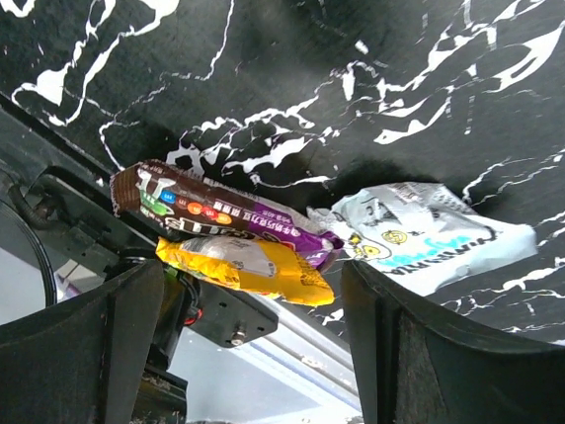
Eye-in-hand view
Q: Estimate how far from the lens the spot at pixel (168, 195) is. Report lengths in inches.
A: 7.6 in.
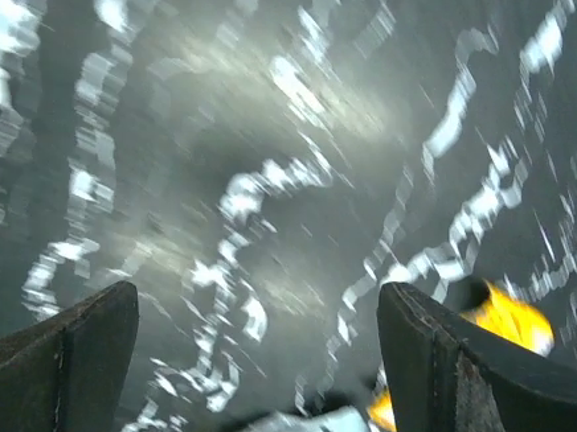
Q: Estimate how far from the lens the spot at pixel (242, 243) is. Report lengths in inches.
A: 12.1 in.
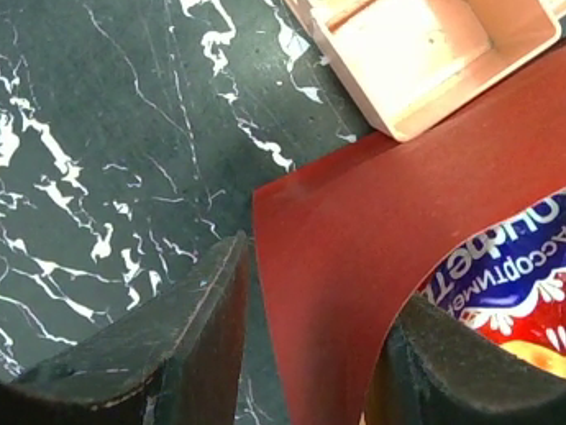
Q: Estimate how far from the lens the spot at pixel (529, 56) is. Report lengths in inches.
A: 10.7 in.
